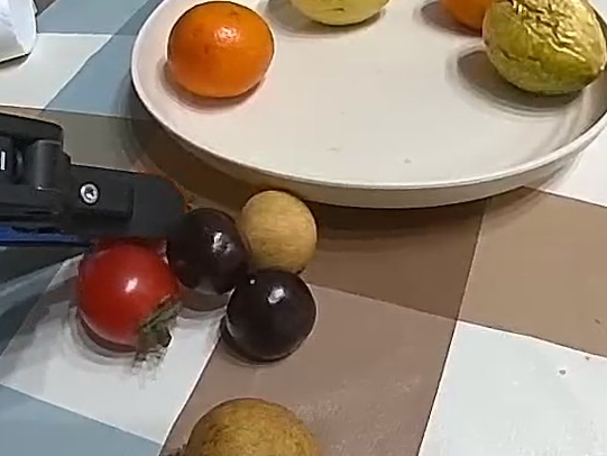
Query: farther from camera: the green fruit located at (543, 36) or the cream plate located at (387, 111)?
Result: the cream plate
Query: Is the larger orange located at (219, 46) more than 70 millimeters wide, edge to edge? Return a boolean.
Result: false
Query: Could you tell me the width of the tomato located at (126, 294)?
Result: 3 centimeters
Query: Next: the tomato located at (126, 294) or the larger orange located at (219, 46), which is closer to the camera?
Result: the tomato
